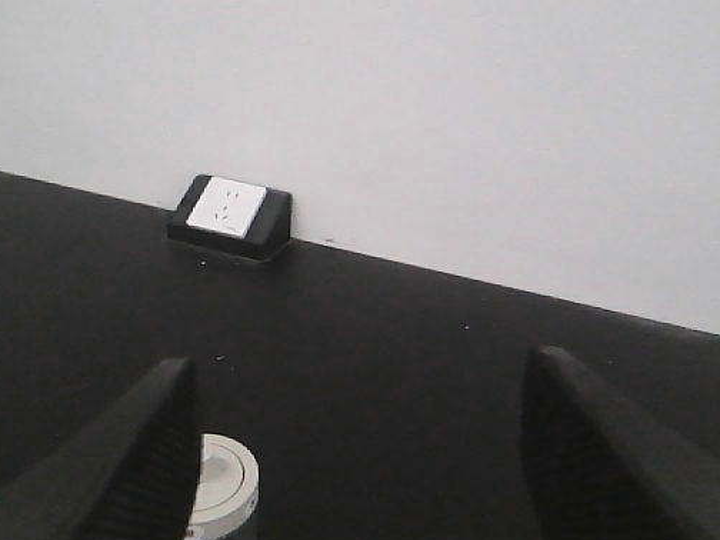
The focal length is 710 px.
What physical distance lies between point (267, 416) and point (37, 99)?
69.3 cm

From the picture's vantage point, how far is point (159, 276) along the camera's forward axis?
0.87 metres

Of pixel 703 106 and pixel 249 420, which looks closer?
pixel 249 420

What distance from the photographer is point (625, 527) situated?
8.1 centimetres

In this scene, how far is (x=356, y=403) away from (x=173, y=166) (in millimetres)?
517

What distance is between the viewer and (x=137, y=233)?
974 mm

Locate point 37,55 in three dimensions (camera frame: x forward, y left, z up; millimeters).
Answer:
(1029, 473, 317)

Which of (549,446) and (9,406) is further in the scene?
(9,406)

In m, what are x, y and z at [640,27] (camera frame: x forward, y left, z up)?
(0.747, -0.299, 0.259)

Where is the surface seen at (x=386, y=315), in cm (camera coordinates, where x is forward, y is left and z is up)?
(83.4, -3.1, -5.3)

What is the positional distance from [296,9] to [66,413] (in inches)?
21.13

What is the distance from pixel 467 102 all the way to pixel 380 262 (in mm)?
246

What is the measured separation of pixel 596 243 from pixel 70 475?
2.783 ft

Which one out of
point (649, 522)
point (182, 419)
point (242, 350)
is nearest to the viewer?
point (649, 522)

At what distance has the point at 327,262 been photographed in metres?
0.95

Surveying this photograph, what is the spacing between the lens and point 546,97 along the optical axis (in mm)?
810

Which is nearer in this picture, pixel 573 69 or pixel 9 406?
pixel 9 406

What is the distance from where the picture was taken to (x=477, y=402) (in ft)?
2.31

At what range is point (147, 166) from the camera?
104.3 cm

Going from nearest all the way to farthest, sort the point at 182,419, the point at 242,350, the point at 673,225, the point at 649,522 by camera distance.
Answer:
the point at 649,522 → the point at 182,419 → the point at 242,350 → the point at 673,225

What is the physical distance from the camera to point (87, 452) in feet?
0.28

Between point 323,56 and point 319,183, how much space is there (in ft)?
0.56

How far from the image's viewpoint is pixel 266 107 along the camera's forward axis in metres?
0.94
